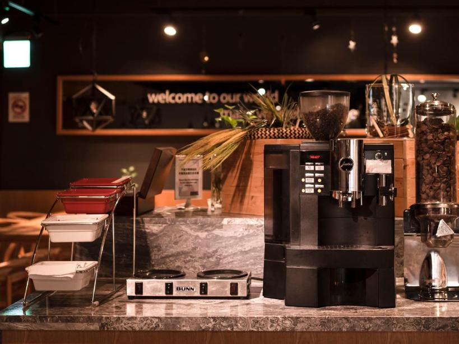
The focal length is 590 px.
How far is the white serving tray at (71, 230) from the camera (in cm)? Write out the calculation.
Edge pixels: (41, 224), (106, 224)
Physical span: about 19.4 cm
Apparent span = 106 - 41 = 65 px
Depth = focal length * physical span / apparent span = 590 * 19.4 / 65 = 176.1 cm
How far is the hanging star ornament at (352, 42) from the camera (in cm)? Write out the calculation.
Edge pixels: (353, 29), (350, 50)
Physical span: about 21.4 cm
Apparent span = sqrt((353 - 350)^2 + (50 - 29)^2) = 21 px
Depth = focal length * physical span / apparent span = 590 * 21.4 / 21 = 601.2 cm
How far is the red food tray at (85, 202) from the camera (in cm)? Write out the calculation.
Edge pixels: (57, 197), (118, 197)
Physical span: about 19.1 cm
Apparent span = 118 - 57 = 61 px
Depth = focal length * physical span / apparent span = 590 * 19.1 / 61 = 184.7 cm
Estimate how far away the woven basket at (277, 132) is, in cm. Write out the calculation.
Edge pixels: (249, 135), (310, 135)
Physical span: about 22.4 cm
Apparent span = 310 - 249 = 61 px
Depth = focal length * physical span / apparent span = 590 * 22.4 / 61 = 216.7 cm
